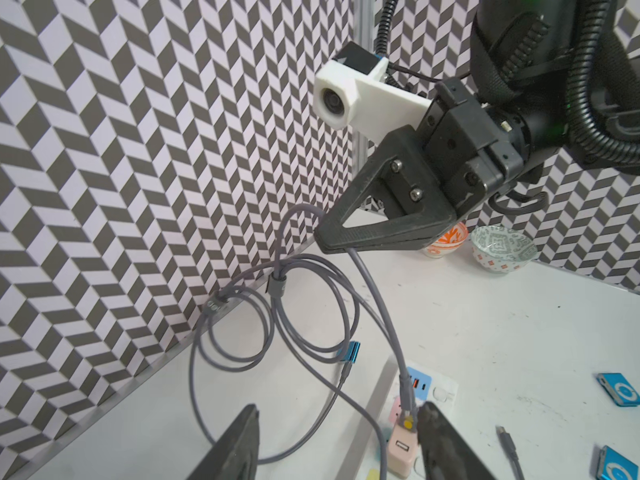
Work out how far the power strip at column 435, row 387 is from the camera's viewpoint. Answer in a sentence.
The scene depth at the power strip at column 435, row 387 is 0.35 m.

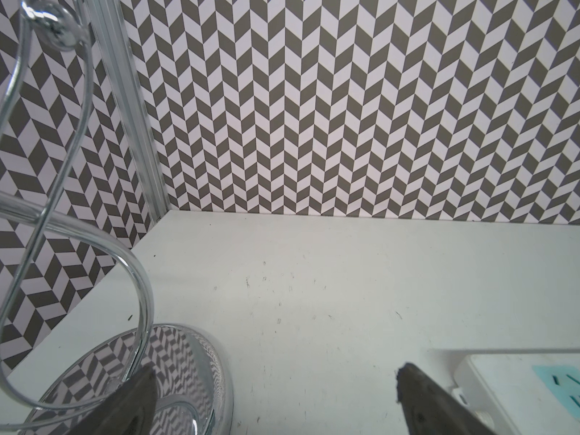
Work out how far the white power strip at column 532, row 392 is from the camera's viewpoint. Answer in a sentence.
The scene depth at the white power strip at column 532, row 392 is 0.20 m.

